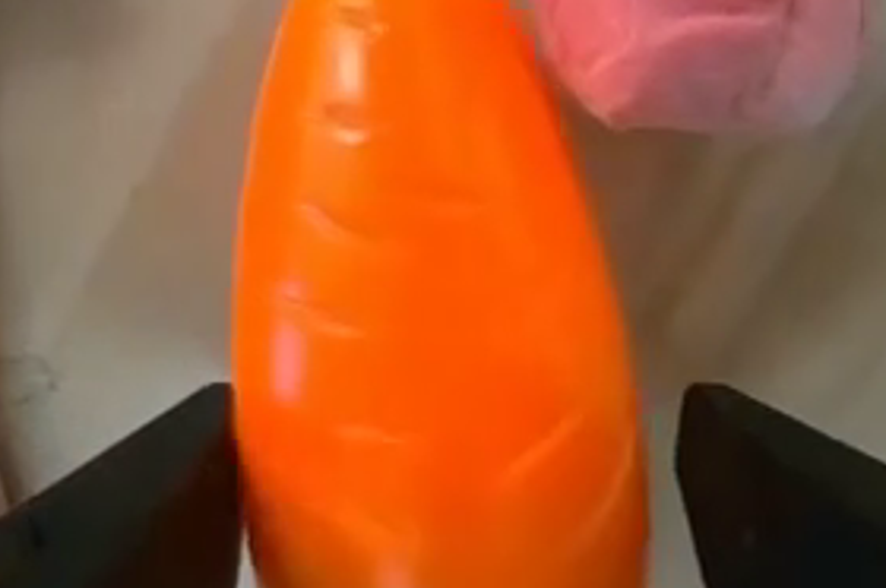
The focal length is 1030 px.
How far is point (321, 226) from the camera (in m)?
0.087
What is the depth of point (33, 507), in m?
0.076
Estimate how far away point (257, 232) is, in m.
0.092
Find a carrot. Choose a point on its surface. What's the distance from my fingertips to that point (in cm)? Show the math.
Where the fingertips would meet: pixel (486, 438), depth ≈ 11.0 cm
Carrot: pixel (435, 390), depth ≈ 8.5 cm
Forward = object depth - fingertip depth = 8.5 - 11.0 = -2.5 cm
Right of the fingertips ≈ -0.7 cm
Down from the fingertips ≈ -0.8 cm
Straight-line distance = √(forward² + right² + down²) = √((-2.5)² + (-0.7)² + (-0.8)²) = 2.7 cm
